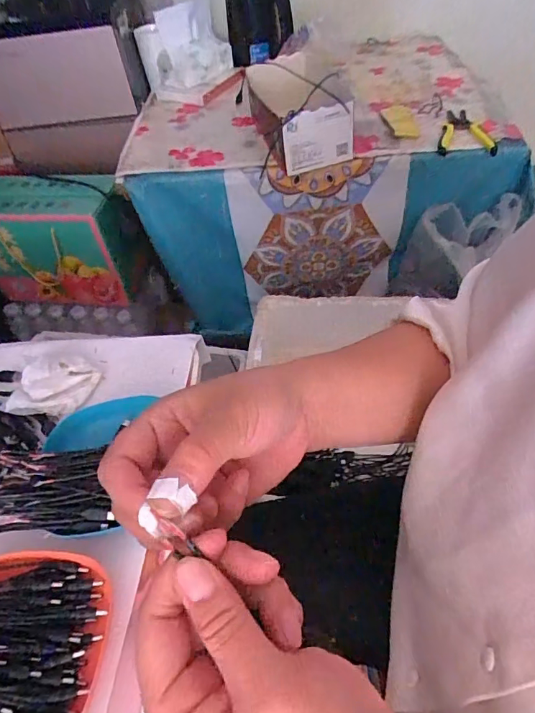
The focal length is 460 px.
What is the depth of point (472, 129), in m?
0.79
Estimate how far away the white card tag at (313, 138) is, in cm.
74.3
